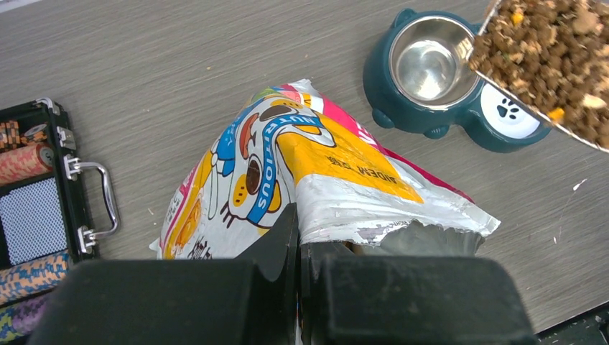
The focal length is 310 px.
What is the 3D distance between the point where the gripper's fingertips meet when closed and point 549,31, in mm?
197

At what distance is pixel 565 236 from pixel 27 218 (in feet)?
2.33

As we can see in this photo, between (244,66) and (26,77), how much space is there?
0.32m

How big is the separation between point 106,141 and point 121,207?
97 millimetres

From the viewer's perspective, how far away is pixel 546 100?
199mm

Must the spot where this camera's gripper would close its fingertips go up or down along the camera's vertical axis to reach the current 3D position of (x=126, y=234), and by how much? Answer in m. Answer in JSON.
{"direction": "down", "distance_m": 0.063}

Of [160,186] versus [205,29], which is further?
[205,29]

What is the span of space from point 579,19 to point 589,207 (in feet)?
1.19

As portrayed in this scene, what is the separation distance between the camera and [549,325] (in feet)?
1.32

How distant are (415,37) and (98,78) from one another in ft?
1.48

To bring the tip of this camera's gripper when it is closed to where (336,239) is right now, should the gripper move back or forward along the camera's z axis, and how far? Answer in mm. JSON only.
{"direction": "back", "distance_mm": 48}

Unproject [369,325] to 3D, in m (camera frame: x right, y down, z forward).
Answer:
(0.006, 0.015, 0.030)

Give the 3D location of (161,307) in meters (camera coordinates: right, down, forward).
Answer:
(-0.014, 0.014, 0.031)

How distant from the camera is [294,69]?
457 millimetres

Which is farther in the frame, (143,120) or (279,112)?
(143,120)

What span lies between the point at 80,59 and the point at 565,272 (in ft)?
2.45

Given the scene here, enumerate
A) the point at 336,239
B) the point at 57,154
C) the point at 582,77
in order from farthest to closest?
the point at 57,154 > the point at 582,77 > the point at 336,239

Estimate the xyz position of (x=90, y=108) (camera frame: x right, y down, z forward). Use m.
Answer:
(-0.307, -0.093, 0.440)

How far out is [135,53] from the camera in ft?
1.50

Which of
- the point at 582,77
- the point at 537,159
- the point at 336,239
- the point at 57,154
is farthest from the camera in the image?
the point at 537,159

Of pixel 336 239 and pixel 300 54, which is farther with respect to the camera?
pixel 300 54

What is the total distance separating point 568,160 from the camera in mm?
441

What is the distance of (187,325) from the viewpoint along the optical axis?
0.03 meters

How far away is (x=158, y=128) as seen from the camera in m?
0.44

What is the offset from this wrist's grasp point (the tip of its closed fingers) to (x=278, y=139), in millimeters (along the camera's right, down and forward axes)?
(-11, -37, 21)

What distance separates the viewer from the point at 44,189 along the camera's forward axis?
0.39 metres

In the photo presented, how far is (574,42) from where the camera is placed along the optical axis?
193mm
